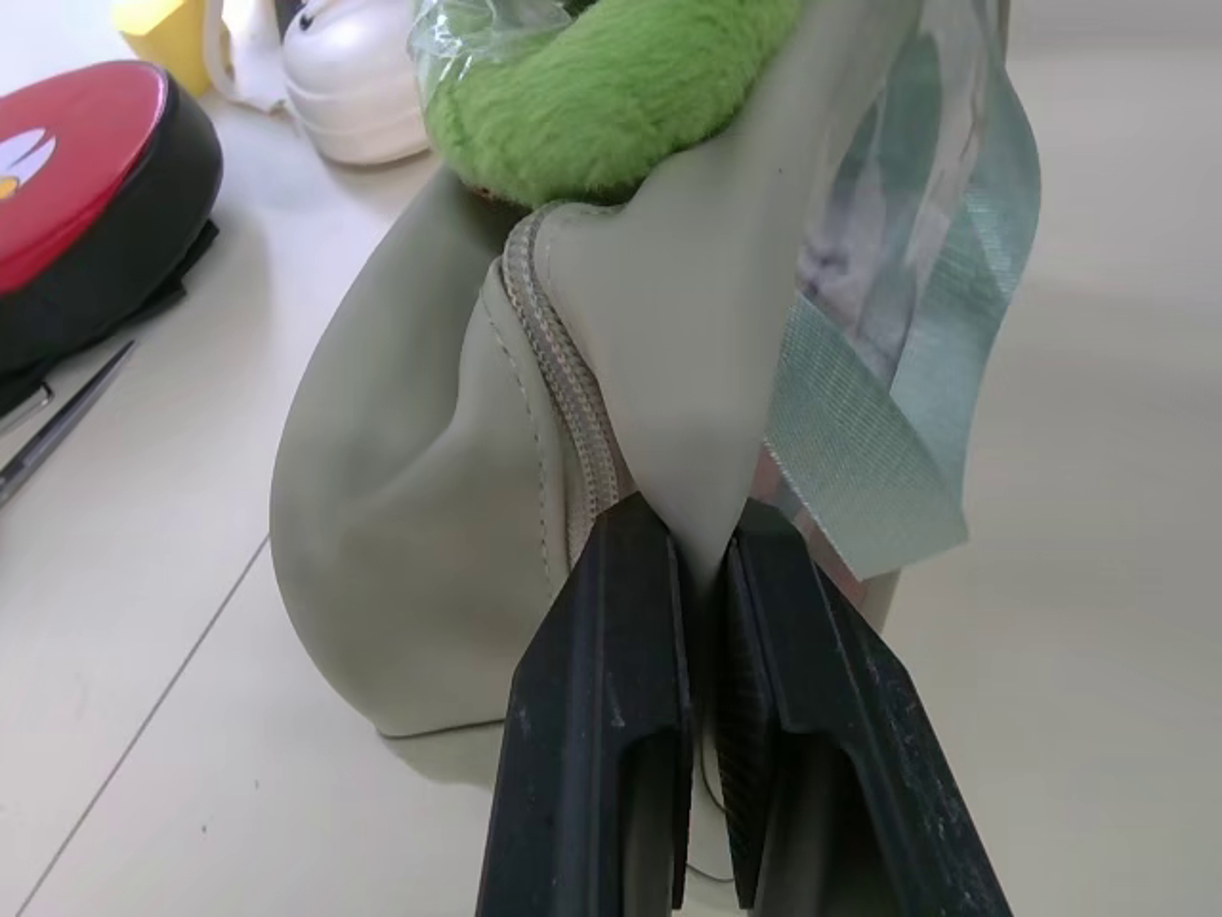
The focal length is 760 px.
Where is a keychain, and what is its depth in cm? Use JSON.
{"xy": [611, 88], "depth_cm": 9.7}
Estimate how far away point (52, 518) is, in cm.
32.6
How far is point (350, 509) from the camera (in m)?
0.10
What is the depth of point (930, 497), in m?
0.13
